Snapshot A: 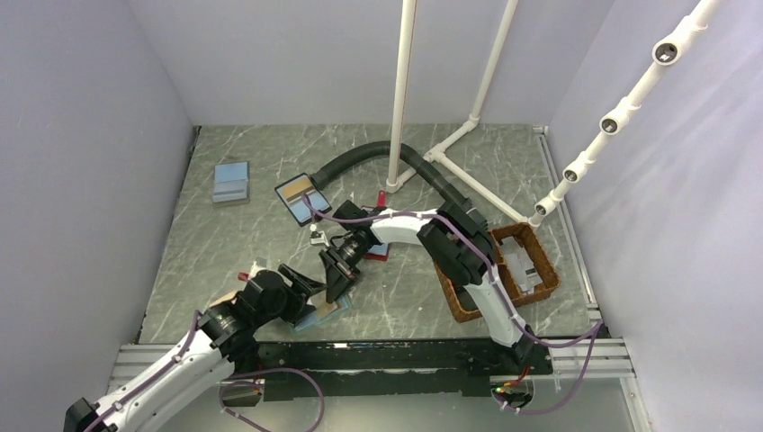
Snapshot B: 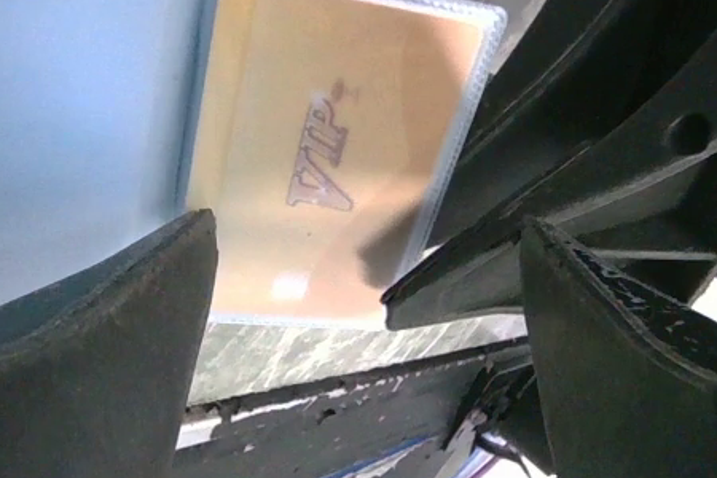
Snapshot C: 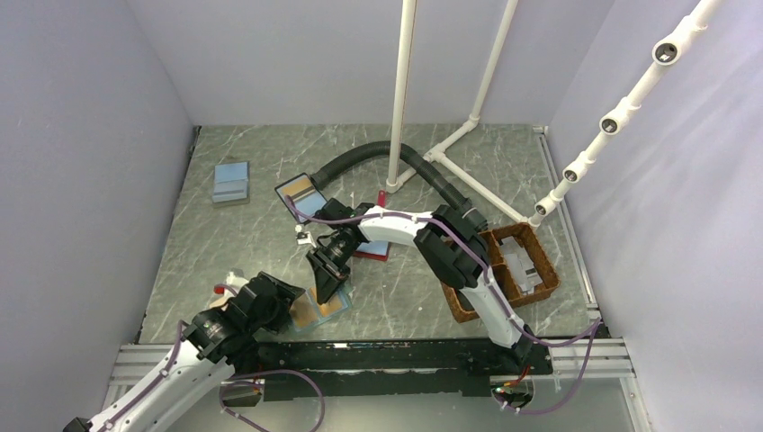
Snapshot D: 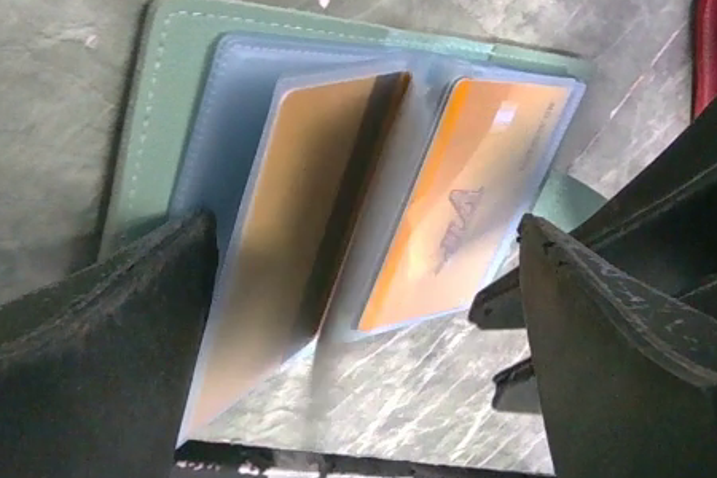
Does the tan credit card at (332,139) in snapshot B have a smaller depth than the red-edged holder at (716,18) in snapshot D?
Yes.

